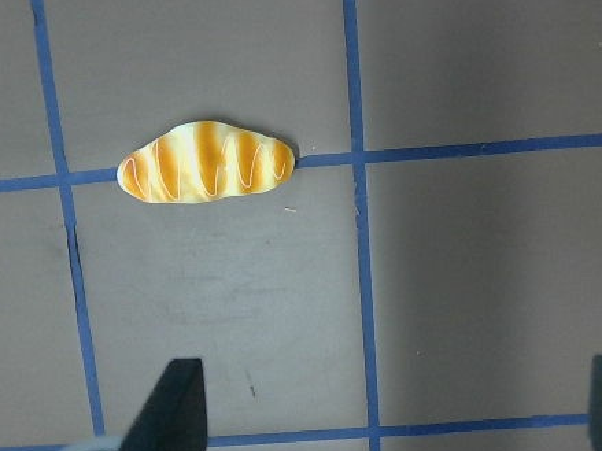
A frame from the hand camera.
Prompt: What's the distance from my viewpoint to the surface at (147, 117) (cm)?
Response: Roughly 51.7 centimeters

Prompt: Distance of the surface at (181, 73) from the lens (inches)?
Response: Roughly 20.0 inches

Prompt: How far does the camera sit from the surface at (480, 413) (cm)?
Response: Roughly 54.6 centimeters

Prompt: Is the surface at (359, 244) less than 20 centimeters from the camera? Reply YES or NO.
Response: NO

